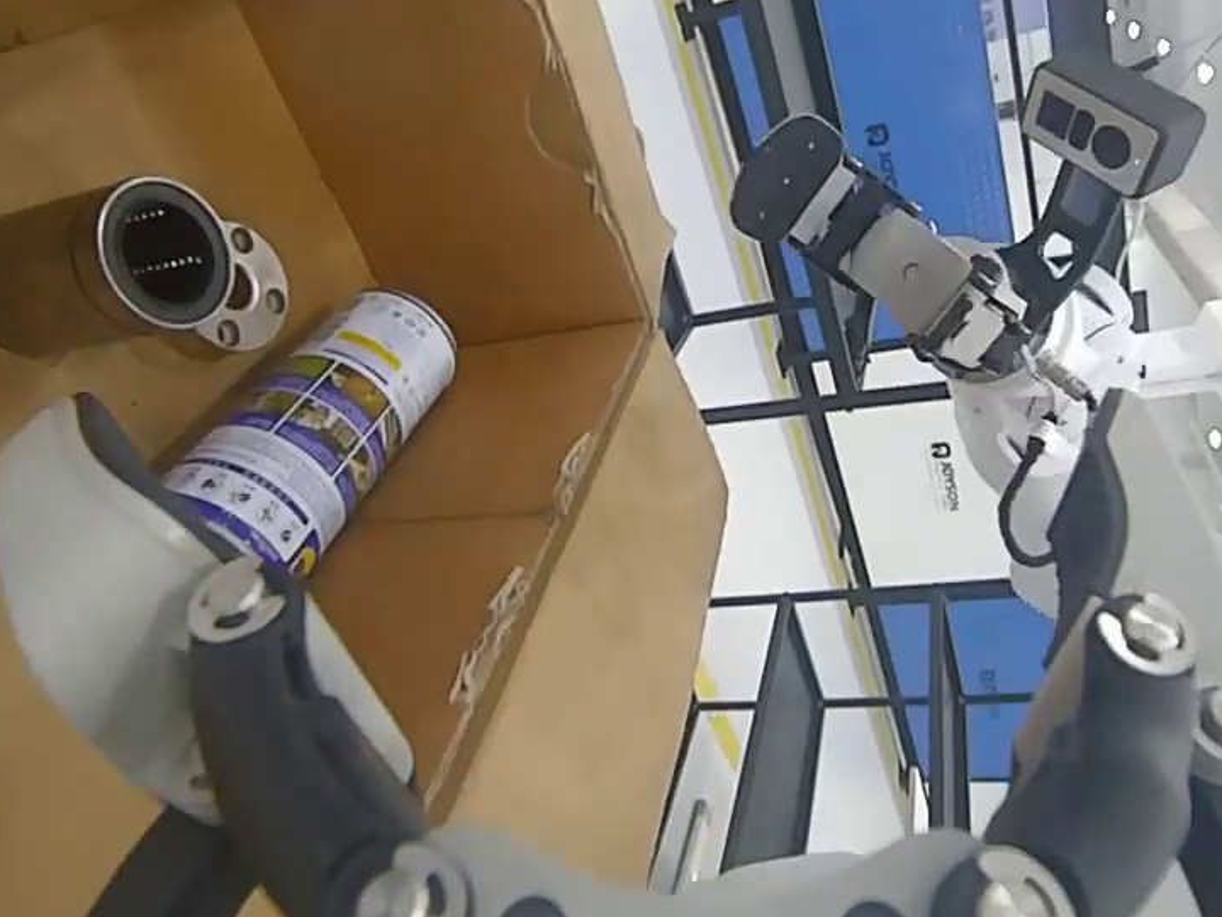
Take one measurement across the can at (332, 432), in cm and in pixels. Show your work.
True size ≈ 6.4 cm
Opposite edges: (258, 377), (383, 470)
Size in the image = √((383 − 258)² + (470 − 377)²) = 156 px
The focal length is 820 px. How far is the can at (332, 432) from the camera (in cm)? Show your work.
Depth = focal length × true size ÷ size in the image = 820 × 6.4 ÷ 156 = 33.6 cm
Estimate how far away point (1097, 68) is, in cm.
33.2
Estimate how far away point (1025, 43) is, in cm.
282.1
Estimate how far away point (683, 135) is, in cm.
312.2
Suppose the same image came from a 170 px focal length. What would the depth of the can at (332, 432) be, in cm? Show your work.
Depth = focal length × true size ÷ size in the image = 170 × 6.4 ÷ 156 = 7.0 cm
